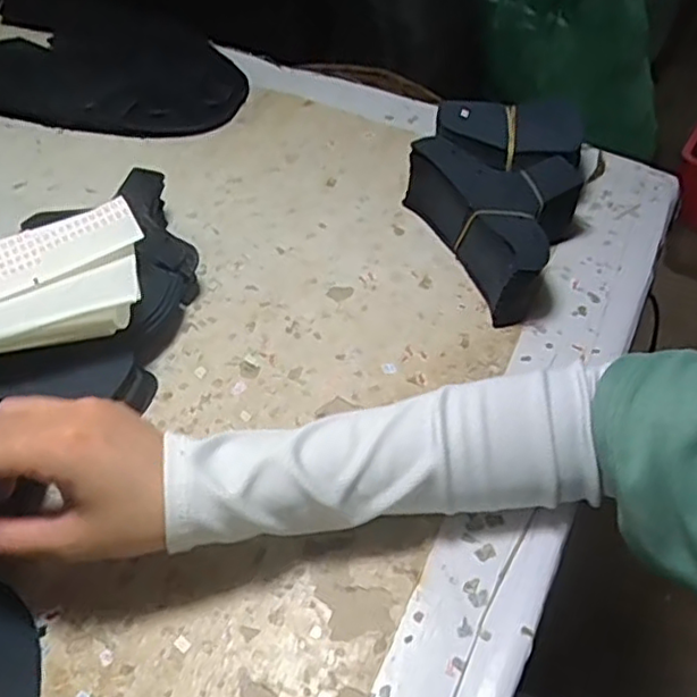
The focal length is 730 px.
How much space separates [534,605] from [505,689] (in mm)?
44

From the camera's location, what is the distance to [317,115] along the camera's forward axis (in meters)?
0.653

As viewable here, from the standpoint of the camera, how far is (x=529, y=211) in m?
0.487

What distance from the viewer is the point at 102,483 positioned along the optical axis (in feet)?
1.046

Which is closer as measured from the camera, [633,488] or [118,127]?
[633,488]

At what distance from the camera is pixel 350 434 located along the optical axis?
1.222 feet

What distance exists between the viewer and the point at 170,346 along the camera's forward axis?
19.10 inches

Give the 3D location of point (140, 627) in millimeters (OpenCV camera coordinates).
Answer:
(-104, 139, 364)

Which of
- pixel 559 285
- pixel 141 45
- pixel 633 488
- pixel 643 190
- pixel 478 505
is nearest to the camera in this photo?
pixel 633 488

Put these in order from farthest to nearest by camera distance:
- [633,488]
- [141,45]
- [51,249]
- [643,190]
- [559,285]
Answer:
[141,45], [643,190], [559,285], [51,249], [633,488]

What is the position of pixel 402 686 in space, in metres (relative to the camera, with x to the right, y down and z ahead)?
(0.026, 0.160, 0.346)

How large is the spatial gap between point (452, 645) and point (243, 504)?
0.126 m

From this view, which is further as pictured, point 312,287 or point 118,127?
point 118,127

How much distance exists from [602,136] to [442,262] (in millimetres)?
1437

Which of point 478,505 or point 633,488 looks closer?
point 633,488

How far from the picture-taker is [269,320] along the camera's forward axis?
0.495 metres

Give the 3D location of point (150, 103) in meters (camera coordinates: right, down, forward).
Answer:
(-0.173, -0.214, 0.635)

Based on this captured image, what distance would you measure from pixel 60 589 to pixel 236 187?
13.09 inches

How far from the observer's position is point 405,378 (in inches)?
18.24

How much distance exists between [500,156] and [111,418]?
1.107 ft

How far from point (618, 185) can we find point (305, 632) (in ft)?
1.404

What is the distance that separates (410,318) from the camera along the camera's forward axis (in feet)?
1.619

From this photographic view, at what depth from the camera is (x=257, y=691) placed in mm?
344
